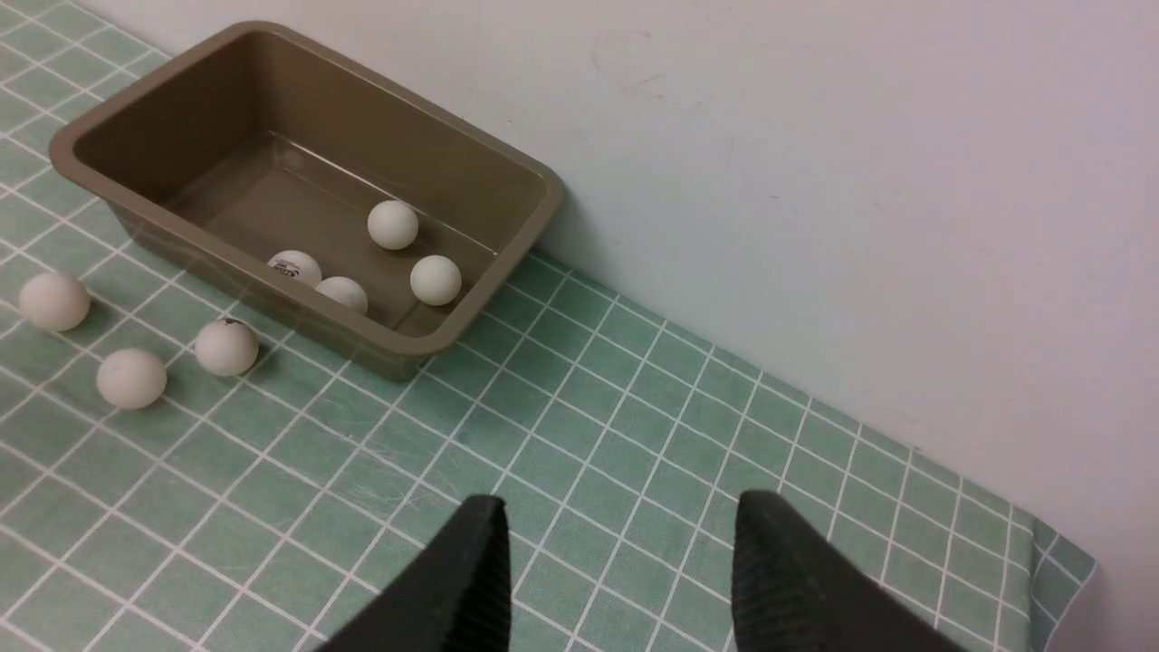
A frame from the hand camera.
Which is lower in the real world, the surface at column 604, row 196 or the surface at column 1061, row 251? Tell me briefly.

It's the surface at column 604, row 196.

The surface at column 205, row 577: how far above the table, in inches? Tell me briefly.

It's 0.0 in up.

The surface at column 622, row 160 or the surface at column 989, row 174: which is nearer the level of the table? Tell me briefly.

The surface at column 622, row 160 is lower.

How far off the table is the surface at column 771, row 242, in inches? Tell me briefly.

Its height is 5.1 in.

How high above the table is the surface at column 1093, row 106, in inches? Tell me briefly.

Its height is 12.9 in.

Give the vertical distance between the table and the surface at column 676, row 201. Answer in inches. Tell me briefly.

Its height is 4.8 in.

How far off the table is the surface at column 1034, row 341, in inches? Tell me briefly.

Its height is 6.3 in.

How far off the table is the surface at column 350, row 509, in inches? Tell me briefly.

Its height is 0.0 in.

